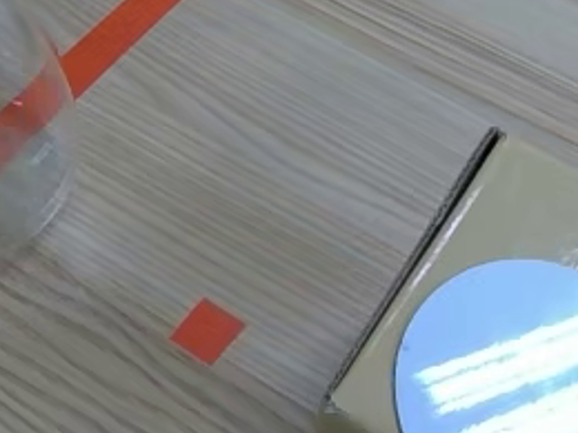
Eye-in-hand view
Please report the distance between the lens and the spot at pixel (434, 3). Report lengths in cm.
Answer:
40.6 cm
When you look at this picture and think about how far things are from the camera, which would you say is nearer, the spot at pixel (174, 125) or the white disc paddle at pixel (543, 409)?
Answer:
The white disc paddle at pixel (543, 409)
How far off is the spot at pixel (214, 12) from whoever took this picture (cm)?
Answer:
39.4 cm
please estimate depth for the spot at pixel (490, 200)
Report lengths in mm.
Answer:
233 mm
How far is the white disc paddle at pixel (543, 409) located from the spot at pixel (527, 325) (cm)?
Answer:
2.1 cm
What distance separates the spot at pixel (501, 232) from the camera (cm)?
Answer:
22.9 cm
